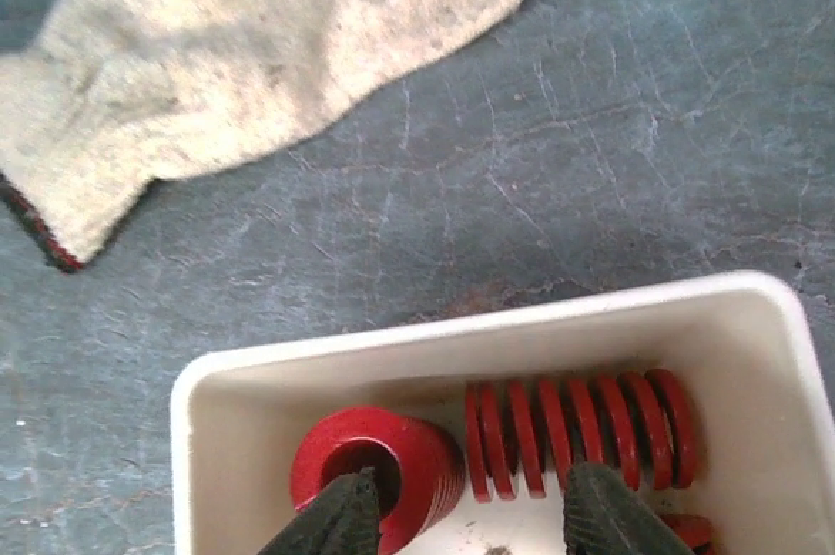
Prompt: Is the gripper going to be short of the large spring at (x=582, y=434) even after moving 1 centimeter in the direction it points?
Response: yes

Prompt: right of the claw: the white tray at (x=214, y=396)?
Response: no

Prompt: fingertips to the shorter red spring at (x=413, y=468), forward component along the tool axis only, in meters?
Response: Approx. 0.011 meters.

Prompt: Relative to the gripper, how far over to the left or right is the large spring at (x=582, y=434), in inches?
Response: Maybe 1.1 inches to the right.

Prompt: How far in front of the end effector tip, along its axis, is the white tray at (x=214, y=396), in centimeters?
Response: Close to 1.8 centimeters.

